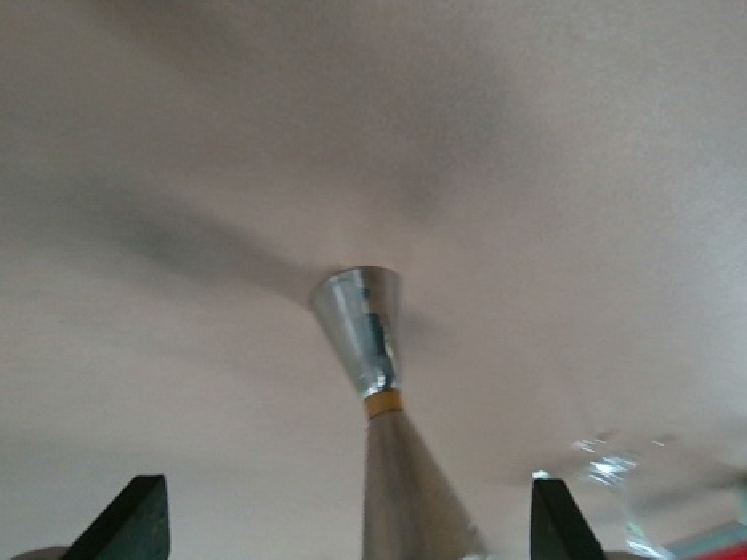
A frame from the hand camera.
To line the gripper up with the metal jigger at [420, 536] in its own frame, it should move 0.8 inches to the right and 0.8 inches down.
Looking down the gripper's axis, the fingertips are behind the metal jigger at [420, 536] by 1.1 inches.
